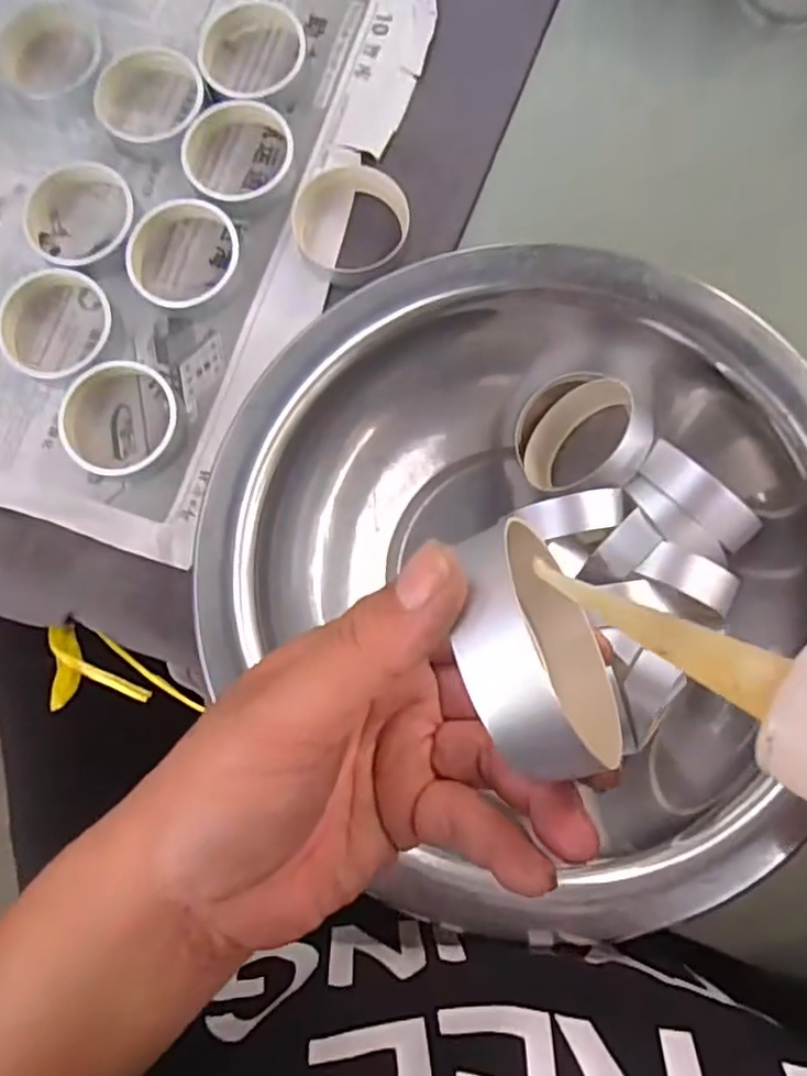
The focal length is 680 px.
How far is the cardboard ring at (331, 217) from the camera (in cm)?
39.1
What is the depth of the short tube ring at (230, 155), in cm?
39.4
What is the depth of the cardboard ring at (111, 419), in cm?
37.8
